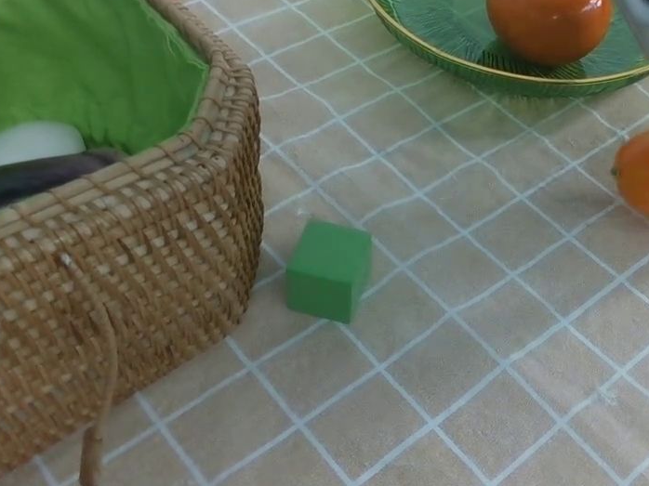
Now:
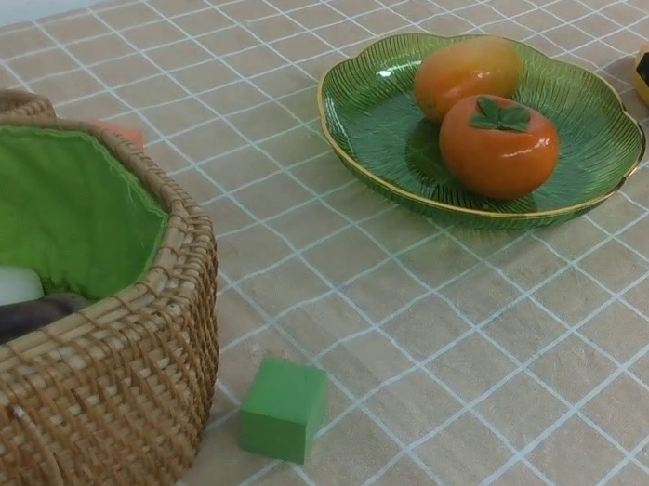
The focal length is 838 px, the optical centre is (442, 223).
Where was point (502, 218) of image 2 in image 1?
[551, 84]
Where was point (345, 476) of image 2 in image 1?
[391, 336]
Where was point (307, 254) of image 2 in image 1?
[349, 119]
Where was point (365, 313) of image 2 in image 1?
[409, 180]
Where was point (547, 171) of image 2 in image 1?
[598, 36]
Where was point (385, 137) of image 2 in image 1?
[428, 0]
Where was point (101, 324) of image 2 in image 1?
[146, 174]
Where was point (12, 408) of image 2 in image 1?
[59, 255]
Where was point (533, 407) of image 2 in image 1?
[578, 276]
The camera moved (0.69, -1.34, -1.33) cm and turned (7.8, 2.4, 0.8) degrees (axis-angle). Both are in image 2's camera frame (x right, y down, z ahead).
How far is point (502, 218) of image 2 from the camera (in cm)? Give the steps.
Match in image 1: (551, 84)
Lens distortion: small
With the camera's turn undone = (551, 84) rotated by (-7.8, -2.4, -0.8) degrees = (513, 198)
Disparity in y = 198 - 218 = -20 px
Pixels from centre = 198 - 223 = -25 px
Depth = (focal length × move down - pixels from centre × move ahead) / disparity = (838 × (-1.34) - (-25) × (-1.33)) / (-20) = (-1122.92 - 33.25) / (-20) = -1156.17 / (-20) = 57.8 cm
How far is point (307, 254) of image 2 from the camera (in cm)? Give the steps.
Match in image 1: (349, 119)
Lens distortion: small
With the camera's turn undone = (349, 119) rotated by (-7.8, -2.4, -0.8) degrees = (313, 235)
Disparity in y = 235 - 254 = -19 px
Pixels from centre = 235 - 223 = 12 px
Depth = (focal length × move down - pixels from centre × move ahead) / disparity = (838 × (-1.34) - 12 × (-1.33)) / (-19) = (-1122.92 - (-15.96)) / (-19) = -1106.96 / (-19) = 58.3 cm
